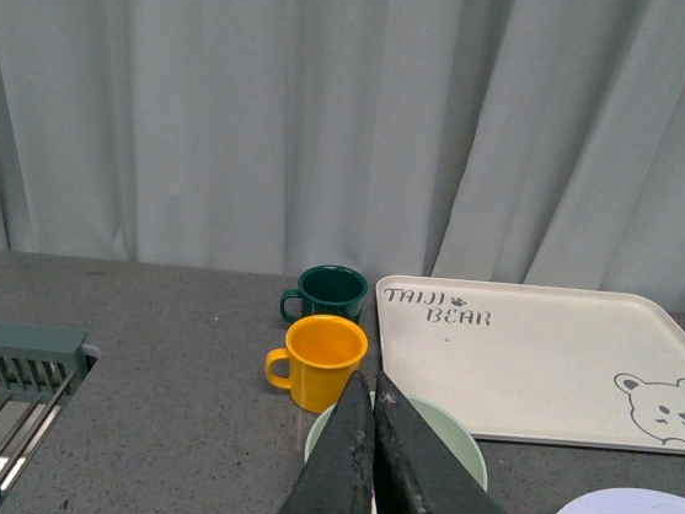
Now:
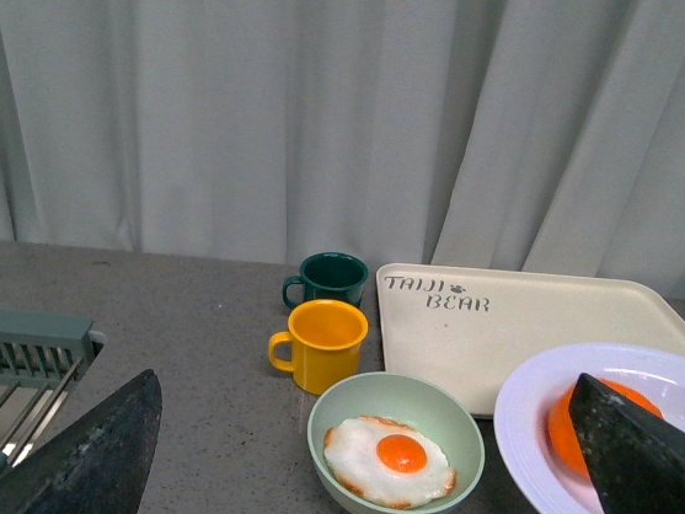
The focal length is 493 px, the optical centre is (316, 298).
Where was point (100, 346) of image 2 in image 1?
[93, 360]
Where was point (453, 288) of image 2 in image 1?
[453, 301]
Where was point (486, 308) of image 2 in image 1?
[487, 321]
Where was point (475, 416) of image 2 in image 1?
[476, 436]
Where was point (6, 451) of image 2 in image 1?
out of view
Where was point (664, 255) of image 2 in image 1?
[668, 268]
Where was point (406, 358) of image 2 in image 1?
[406, 374]
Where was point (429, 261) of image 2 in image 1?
[430, 273]
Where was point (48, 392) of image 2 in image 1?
[40, 406]
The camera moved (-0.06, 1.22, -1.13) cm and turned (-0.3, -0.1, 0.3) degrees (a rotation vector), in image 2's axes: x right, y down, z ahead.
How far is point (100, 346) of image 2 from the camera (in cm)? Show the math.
In image 1: (93, 360)
Lens distortion: small
With the camera's turn undone = (93, 360) rotated by (0.3, 0.1, -0.3) degrees = (95, 358)
Disparity in y = 358 − 346 = 12 px
Pixels from centre = 358 − 298 = 60 px
Depth = (focal length × move down − pixels from centre × move ahead) ÷ disparity = (493 × 1.22 − 60 × (-1.13)) ÷ 12 = (601.46 − (-67.8)) ÷ 12 = 669.26 ÷ 12 = 55.8 cm
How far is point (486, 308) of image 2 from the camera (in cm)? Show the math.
In image 1: (487, 321)
Lens distortion: small
With the camera's turn undone = (487, 321) rotated by (0.3, 0.1, -0.3) degrees = (488, 318)
Disparity in y = 318 − 308 = 10 px
Pixels from centre = 318 − 298 = 20 px
Depth = (focal length × move down − pixels from centre × move ahead) ÷ disparity = (493 × 1.22 − 20 × (-1.13)) ÷ 10 = (601.46 − (-22.6)) ÷ 10 = 624.06 ÷ 10 = 62.4 cm
